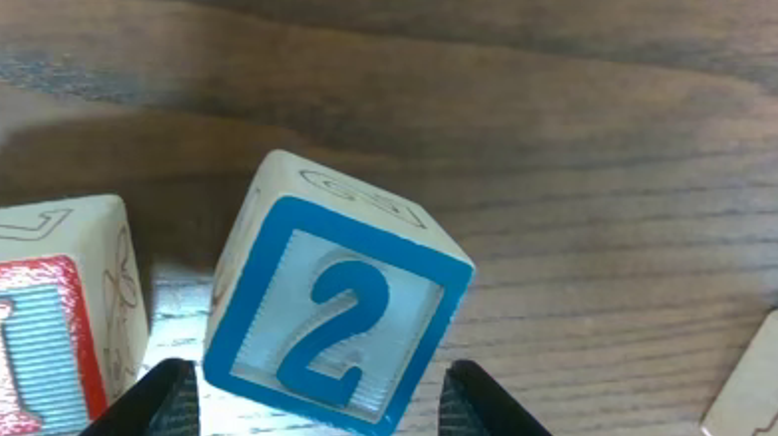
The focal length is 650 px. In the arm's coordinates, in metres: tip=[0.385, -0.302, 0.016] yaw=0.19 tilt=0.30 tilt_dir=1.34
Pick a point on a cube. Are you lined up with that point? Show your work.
Cube: at (341, 271)
Where the gripper would land: (306, 394)
Gap right in the picture ≈ 0.003 m
Gap up in the picture ≈ 0.022 m
Picture right, in the arm's axes = (cos(yaw), sin(yaw)) = (cos(0.19), sin(0.19)) = (0.982, 0.189)
Picture up, in the arm's axes = (-sin(yaw), cos(yaw)) = (-0.189, 0.982)
Move = gap right * picture right + gap up * picture up = 0.003 * (0.982, 0.189) + 0.022 * (-0.189, 0.982) = (-0.001, 0.022) m
Target = tip + move = (0.385, -0.302) + (-0.001, 0.022) = (0.384, -0.280) m
Distance to move = sqrt((-0.001)^2 + 0.022^2) = 0.022 m
Lined up (within 0.02 m)? 0.022 >= 0.02, so no
